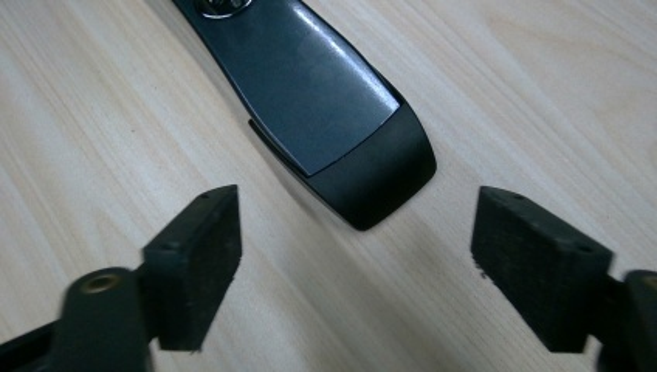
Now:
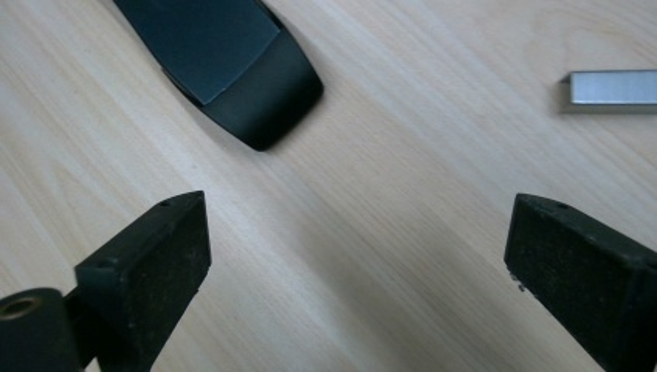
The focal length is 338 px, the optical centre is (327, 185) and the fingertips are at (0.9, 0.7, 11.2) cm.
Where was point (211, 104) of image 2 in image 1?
[316, 175]
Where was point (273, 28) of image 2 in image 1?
[393, 101]
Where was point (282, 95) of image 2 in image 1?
[395, 172]
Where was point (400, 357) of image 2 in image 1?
out of view
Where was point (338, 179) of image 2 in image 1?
[442, 269]
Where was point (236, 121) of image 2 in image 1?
[338, 194]
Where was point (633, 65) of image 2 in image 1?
out of view
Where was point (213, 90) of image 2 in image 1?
[320, 160]
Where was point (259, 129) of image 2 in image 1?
[362, 205]
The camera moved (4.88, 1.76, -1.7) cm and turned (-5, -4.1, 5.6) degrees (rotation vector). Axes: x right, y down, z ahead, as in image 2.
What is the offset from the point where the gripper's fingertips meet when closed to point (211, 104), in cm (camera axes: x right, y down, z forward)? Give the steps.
Match in image 1: (316, 175)
Lens distortion: small
Without the rotation = (316, 175) rotated by (5, 4.1, -5.6) degrees = (338, 145)
Disparity in x = 338 − 211 = 127 px
Pixels from centre = 338 − 327 = 11 px
Depth = (focal length × move right − pixels from centre × move ahead) / disparity = (338 × 4.88 − 11 × (-1.7)) / 127 = (1649.44 − (-18.7)) / 127 = 1668.14 / 127 = 13.1 cm
Right of the camera = (x − centre x) × depth / focal length = (211 − 327) × 13.1 / 338 = -4.5 cm
Down from the camera = (y − centre y) × depth / focal length = (104 − 185) × 13.1 / 338 = -3.1 cm
Offset = (right, down, depth) − fingertips = (-4.5, -3.1, 13.1) − (0.9, 0.7, 11.2) = (-5.4, -3.8, 1.9) cm
Between the fingers? no
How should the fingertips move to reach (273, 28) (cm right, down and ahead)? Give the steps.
Match in image 1: (393, 101)
Lens distortion: small
Without the rotation = (393, 101) rotated by (5, 4.1, -5.6) degrees = (410, 60)
Disparity in x = 410 − 273 = 137 px
Pixels from centre = 410 − 327 = 83 px
Depth = (focal length × move right − pixels from centre × move ahead) / disparity = (338 × 4.88 − 83 × (-1.7)) / 137 = (1649.44 − (-141.1)) / 137 = 1790.54 / 137 = 13.1 cm
Right of the camera = (x − centre x) × depth / focal length = (273 − 327) × 13.1 / 338 = -2.1 cm
Down from the camera = (y − centre y) × depth / focal length = (28 − 185) × 13.1 / 338 = -6.1 cm
Offset = (right, down, depth) − fingertips = (-2.1, -6.1, 13.1) − (0.9, 0.7, 11.2) = (-3.0, -6.8, 1.9) cm
Between the fingers? no
